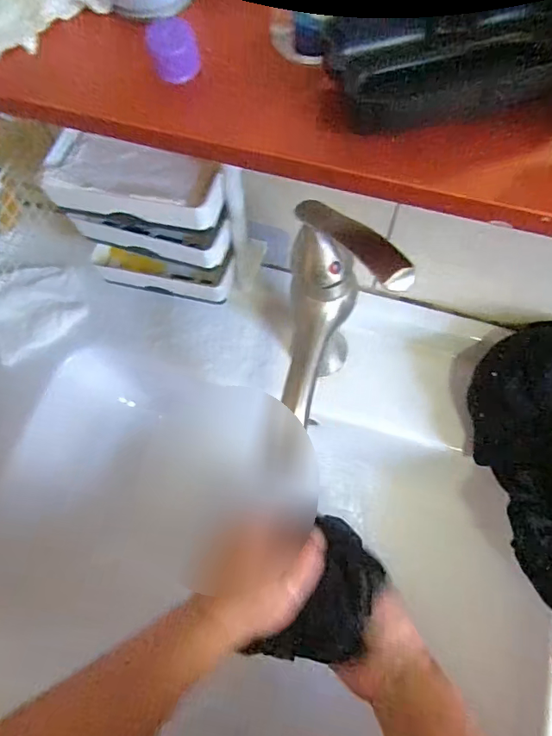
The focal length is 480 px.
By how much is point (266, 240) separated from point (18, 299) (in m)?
0.259

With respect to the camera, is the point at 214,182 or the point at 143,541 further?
the point at 143,541

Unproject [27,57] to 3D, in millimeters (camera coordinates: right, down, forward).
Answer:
(-112, -140, 218)

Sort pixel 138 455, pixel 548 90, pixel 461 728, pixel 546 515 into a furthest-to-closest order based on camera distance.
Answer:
pixel 138 455, pixel 546 515, pixel 461 728, pixel 548 90

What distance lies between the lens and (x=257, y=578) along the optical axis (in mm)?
359

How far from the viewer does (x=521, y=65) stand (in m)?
0.195

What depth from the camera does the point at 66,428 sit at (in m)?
0.469

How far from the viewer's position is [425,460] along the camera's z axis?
504 millimetres

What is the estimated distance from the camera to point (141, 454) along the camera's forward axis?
50.7 centimetres

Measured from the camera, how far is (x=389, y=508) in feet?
1.698

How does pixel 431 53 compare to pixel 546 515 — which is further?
pixel 546 515

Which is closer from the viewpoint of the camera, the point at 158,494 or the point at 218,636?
the point at 218,636

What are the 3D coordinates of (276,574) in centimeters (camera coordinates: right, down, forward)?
(0.0, 15.5, 36.2)

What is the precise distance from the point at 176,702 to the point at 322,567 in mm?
132

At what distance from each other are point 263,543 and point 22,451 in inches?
9.78

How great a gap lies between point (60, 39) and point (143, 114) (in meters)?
0.052

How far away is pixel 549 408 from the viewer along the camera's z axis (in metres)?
0.409

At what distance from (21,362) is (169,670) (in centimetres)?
30.7

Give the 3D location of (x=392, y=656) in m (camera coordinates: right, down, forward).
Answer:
(0.085, 0.211, 0.353)

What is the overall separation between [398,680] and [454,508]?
7.34 inches

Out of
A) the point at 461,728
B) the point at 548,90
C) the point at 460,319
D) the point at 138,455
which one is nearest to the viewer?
the point at 548,90

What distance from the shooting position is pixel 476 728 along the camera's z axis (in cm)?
31.7

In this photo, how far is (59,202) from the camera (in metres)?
0.334
